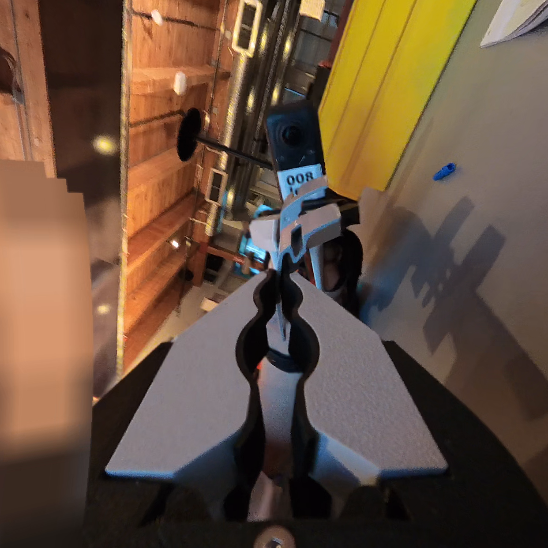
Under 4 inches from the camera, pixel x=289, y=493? no
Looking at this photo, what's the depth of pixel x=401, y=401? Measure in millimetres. 75 millimetres
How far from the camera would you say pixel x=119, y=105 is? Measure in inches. 111.5 inches
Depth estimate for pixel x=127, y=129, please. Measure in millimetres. 2991 millimetres
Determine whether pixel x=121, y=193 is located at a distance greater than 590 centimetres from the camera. no
